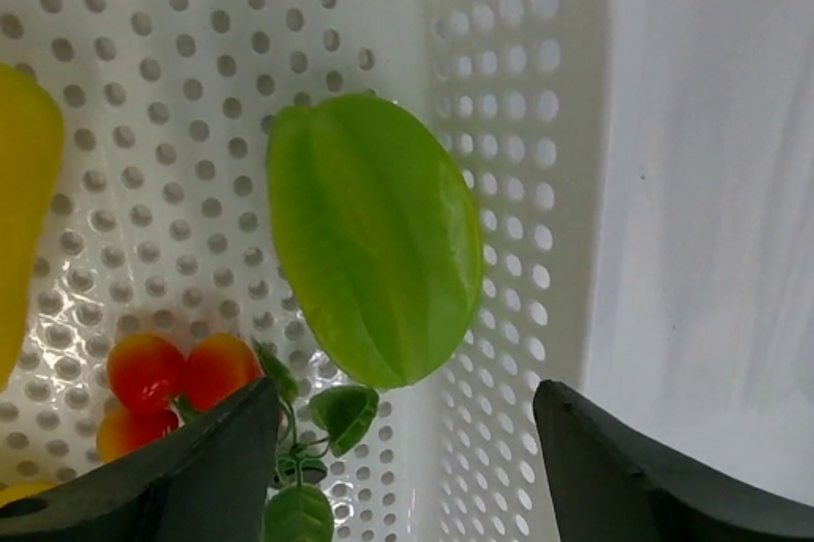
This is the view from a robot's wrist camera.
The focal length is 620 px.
The left/right gap between the gripper fingers and the white perforated basket at column 172, row 43 measures 3 inches left.
Measured along the approach axis, the fingertips are short of the white perforated basket at column 172, row 43 by 3 inches.
